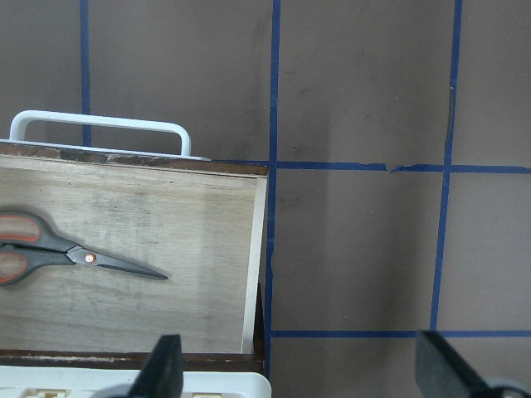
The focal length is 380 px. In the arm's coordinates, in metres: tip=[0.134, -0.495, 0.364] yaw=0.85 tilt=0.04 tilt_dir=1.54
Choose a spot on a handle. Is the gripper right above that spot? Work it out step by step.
Handle: at (22, 228)
Spot straight below the gripper: (269, 223)
Offset right in the image ≈ -0.250 m
Offset up in the image ≈ 0.018 m
Image right, in the arm's axes = (cos(yaw), sin(yaw)) = (cos(0.85), sin(0.85)) = (0.660, 0.751)
Image up, in the arm's axes = (-sin(yaw), cos(yaw)) = (-0.751, 0.660)
Move = offset right * image right + offset up * image up = -0.250 * (0.660, 0.751) + 0.018 * (-0.751, 0.660) = (-0.179, -0.176) m
Target = tip + move = (0.134, -0.495) + (-0.179, -0.176) = (-0.045, -0.671) m
Distance to move = sqrt((-0.179)^2 + (-0.176)^2) = 0.251 m
Lined up (within 0.02 m)? 0.251 >= 0.02, so no
